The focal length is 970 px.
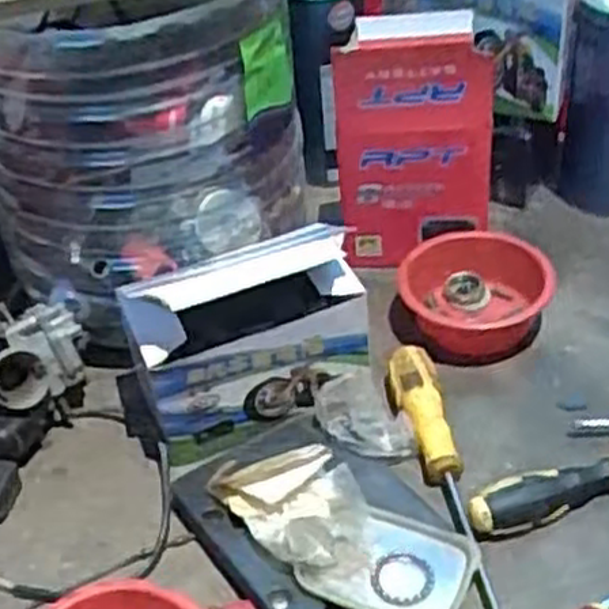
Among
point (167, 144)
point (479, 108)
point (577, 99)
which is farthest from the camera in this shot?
point (577, 99)

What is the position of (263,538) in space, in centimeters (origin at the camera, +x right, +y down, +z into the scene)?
(-2.6, 14.5, 60.3)

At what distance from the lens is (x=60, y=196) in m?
0.69

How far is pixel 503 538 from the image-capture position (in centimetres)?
62.1

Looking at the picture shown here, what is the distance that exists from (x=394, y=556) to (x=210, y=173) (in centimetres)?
28.8

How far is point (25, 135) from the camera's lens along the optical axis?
25.92 inches

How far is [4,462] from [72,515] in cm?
6.4

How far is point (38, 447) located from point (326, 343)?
229 mm

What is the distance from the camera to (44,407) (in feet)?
2.35

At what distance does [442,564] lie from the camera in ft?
1.93

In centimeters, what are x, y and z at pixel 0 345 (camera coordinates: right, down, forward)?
(-21.8, 3.0, 69.7)

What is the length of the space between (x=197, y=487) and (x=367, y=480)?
0.12 m

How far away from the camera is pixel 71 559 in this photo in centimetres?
64.6

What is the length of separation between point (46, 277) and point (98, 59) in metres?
0.22

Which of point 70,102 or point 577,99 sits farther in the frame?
point 577,99

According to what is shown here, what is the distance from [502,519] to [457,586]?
6.2 cm

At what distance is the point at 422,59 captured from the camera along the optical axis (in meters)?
0.71

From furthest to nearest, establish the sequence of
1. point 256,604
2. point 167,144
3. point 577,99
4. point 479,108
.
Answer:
1. point 577,99
2. point 479,108
3. point 167,144
4. point 256,604

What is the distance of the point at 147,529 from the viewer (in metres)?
0.65

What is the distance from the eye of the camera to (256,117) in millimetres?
693

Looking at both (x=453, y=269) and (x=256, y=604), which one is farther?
(x=453, y=269)

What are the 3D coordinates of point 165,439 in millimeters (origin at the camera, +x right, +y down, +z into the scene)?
(-97, 94, 677)

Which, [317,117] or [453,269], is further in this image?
[317,117]
